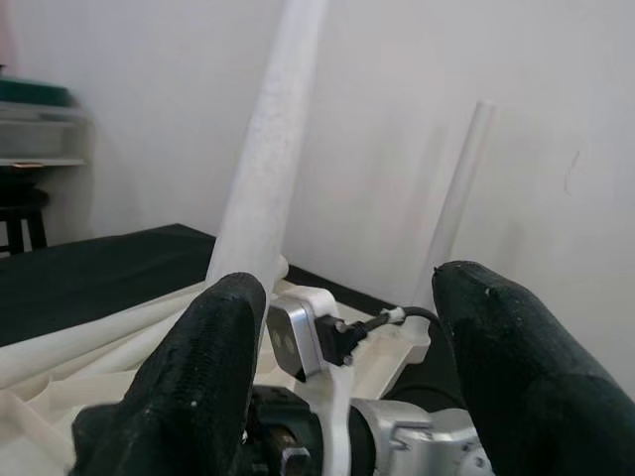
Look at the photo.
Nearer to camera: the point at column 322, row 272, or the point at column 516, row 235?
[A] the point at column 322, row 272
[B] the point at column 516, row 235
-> B
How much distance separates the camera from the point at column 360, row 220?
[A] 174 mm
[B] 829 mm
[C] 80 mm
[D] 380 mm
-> B
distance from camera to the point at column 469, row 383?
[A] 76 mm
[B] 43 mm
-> A
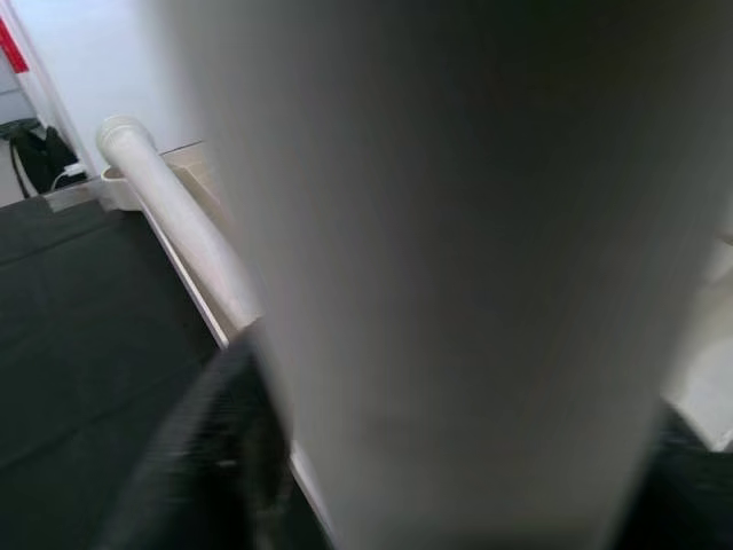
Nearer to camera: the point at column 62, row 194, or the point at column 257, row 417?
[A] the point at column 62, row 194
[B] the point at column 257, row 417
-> B
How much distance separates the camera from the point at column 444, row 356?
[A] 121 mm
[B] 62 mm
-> B
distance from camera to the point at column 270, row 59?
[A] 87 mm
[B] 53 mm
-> B
